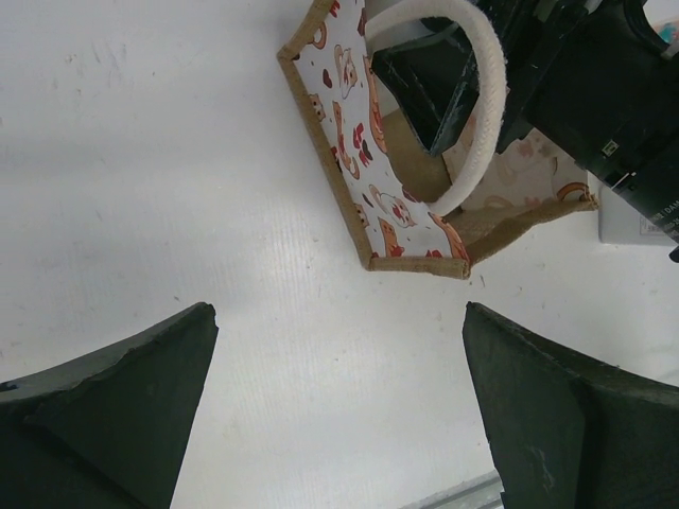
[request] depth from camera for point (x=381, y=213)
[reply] 34.0 centimetres
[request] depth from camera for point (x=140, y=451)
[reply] 9.4 centimetres
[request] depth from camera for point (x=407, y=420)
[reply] 44.4 centimetres
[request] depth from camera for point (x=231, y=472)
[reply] 38.1 centimetres
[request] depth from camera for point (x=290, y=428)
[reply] 39.8 centimetres
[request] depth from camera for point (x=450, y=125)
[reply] 22.0 centimetres
